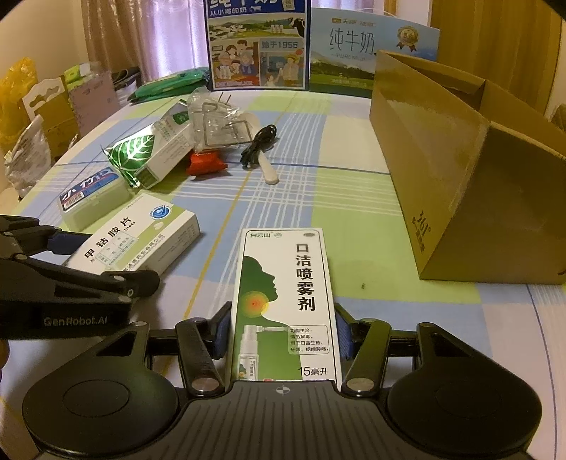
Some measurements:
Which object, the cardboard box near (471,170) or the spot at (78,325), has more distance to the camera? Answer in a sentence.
Looking at the cardboard box near (471,170) and the spot at (78,325), the one further back is the cardboard box near (471,170).
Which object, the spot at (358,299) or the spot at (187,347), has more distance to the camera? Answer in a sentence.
Looking at the spot at (358,299) and the spot at (187,347), the one further back is the spot at (358,299).
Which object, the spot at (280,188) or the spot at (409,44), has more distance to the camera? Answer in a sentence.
Looking at the spot at (280,188) and the spot at (409,44), the one further back is the spot at (409,44).
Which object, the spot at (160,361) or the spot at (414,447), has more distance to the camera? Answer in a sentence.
Looking at the spot at (160,361) and the spot at (414,447), the one further back is the spot at (160,361).
